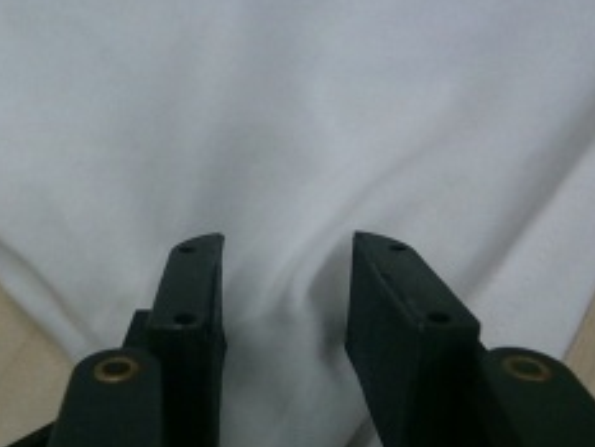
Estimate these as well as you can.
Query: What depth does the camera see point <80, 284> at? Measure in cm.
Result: Around 10.3 cm
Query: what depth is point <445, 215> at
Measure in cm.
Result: Around 11.0 cm
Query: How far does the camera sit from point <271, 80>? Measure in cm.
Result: Around 13.7 cm
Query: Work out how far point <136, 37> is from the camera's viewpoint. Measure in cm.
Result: Around 15.1 cm
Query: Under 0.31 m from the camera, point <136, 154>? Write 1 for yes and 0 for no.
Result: 1
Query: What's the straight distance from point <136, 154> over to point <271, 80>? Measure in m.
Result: Around 0.038 m
